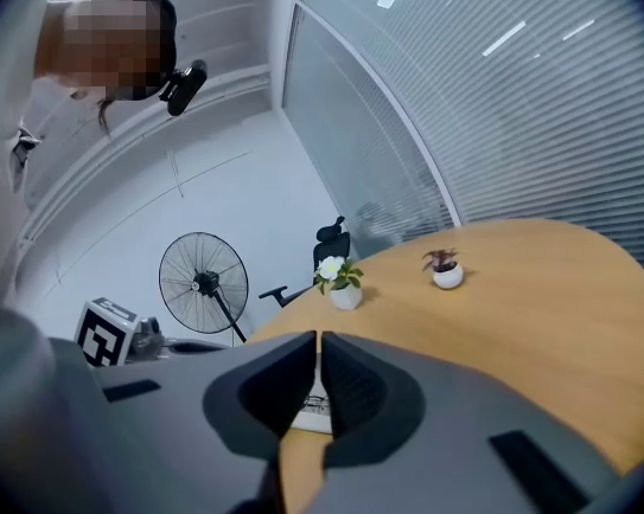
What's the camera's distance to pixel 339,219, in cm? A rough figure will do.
137 centimetres
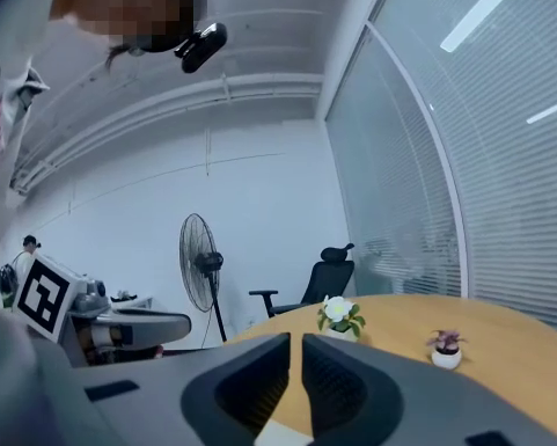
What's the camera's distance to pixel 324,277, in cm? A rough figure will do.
132 centimetres
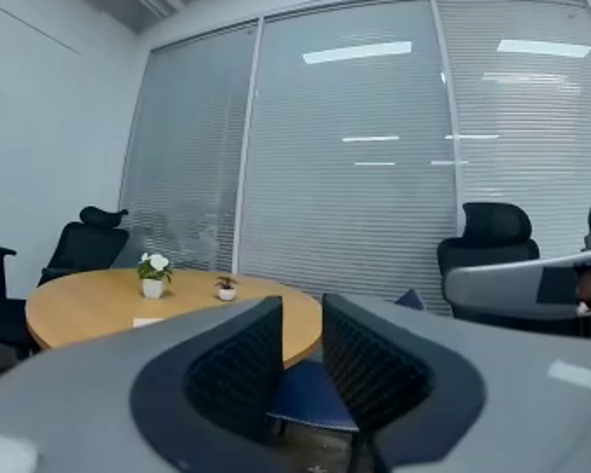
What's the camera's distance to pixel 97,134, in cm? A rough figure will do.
166 centimetres
